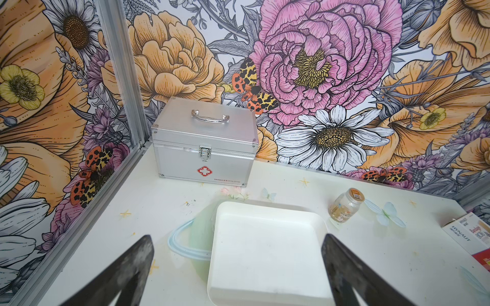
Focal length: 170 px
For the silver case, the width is 24.8 cm.
